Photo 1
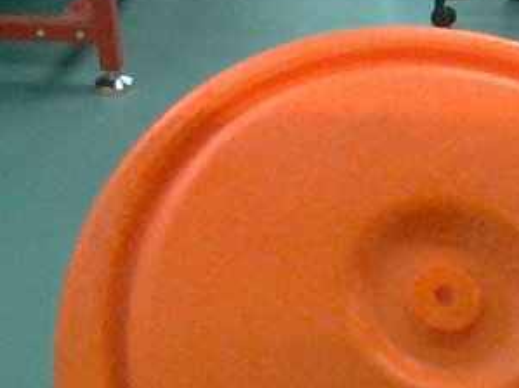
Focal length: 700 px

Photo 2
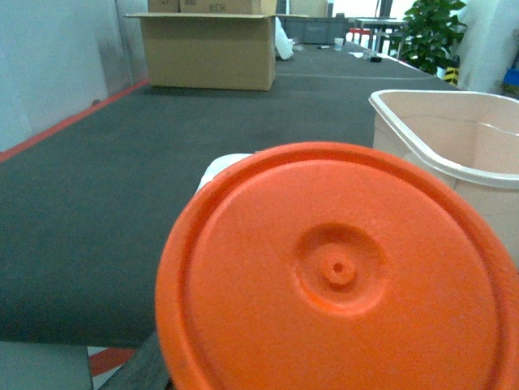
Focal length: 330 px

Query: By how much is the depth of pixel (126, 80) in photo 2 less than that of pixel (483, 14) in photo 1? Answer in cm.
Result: 63.7
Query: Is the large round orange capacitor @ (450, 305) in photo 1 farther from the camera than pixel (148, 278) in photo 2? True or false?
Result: False.
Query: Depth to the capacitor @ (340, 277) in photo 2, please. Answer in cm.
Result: 7.1
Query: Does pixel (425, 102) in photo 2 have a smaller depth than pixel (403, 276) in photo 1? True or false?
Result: False.
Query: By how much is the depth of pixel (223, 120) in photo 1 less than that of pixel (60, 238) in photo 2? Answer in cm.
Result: 36.9
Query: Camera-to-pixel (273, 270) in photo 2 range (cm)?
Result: 7.2
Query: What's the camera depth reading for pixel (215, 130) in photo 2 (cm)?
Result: 83.8
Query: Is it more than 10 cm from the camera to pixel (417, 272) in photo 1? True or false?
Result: False.
